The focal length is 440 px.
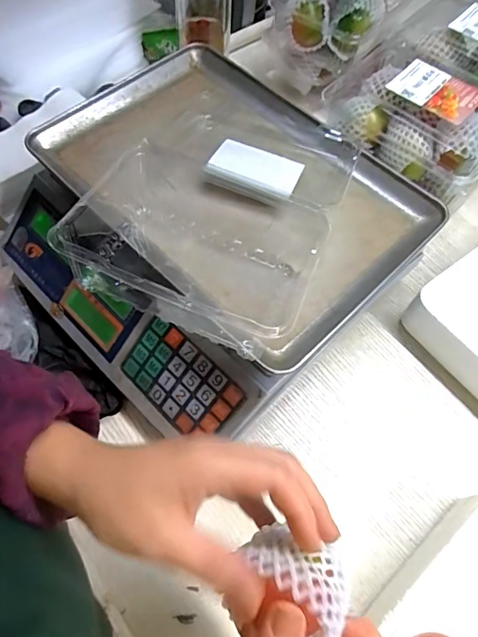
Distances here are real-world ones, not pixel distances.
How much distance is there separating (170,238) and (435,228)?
0.23m

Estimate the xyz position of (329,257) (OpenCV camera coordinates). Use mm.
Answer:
(77, -52, 390)

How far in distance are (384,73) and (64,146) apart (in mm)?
350

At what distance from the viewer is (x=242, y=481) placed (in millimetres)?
211

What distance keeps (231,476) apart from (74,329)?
28.5cm

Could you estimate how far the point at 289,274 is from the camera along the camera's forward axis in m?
0.38

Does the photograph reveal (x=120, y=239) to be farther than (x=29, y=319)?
No

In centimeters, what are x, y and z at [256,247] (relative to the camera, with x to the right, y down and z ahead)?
(1.5, -6.1, 38.7)

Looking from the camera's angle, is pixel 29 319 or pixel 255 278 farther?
pixel 29 319

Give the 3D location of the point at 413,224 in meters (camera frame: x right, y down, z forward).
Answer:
(0.158, -0.084, 0.414)

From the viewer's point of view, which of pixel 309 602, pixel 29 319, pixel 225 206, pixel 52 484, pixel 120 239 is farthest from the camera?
pixel 29 319

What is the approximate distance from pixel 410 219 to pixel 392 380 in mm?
162

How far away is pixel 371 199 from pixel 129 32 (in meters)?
0.44

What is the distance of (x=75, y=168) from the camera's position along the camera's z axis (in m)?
0.42

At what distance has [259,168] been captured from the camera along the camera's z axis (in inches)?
16.95

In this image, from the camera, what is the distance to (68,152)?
43.1 cm

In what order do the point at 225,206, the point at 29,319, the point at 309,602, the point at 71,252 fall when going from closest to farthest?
the point at 309,602
the point at 71,252
the point at 225,206
the point at 29,319

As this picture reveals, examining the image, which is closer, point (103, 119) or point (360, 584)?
point (360, 584)

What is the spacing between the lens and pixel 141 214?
0.39 m

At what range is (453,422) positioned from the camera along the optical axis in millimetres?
445

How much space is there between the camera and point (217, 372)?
0.37 meters

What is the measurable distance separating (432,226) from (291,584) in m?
0.32

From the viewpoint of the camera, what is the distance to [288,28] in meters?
0.59
